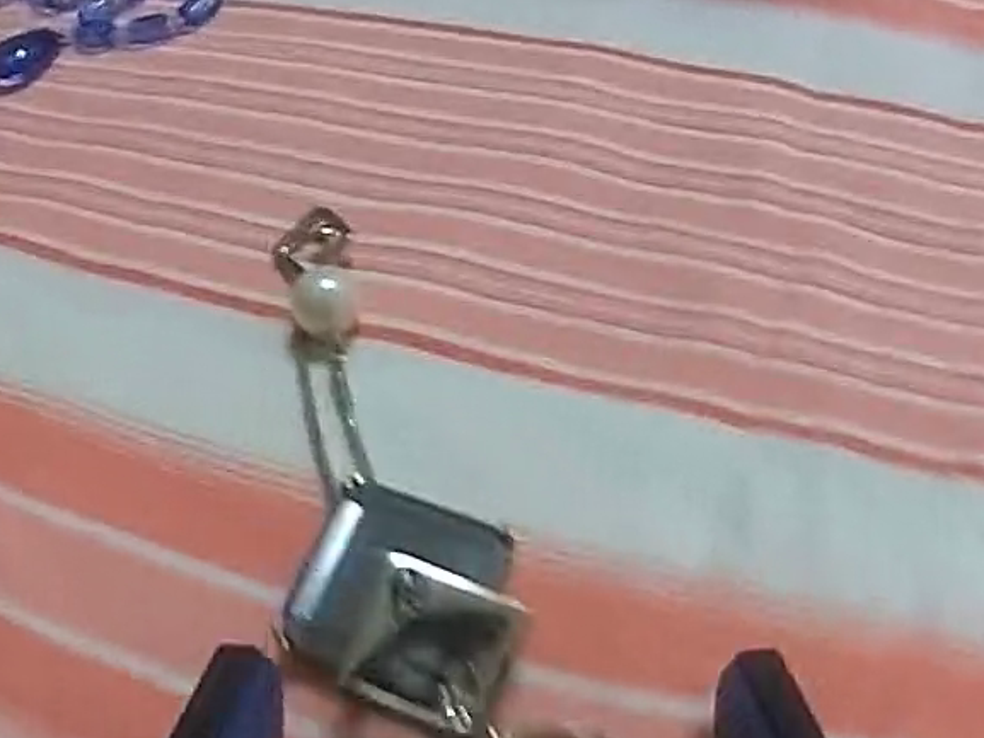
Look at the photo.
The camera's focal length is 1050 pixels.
Scanning this image right to left, as in Arabic, would you reach the pearl located at 328,316 after or before the centre?
after
In standard image coordinates, where y grows downward, which of the pearl located at 328,316 or the square faceted pendant located at 394,600 has the smaller y value?
the pearl
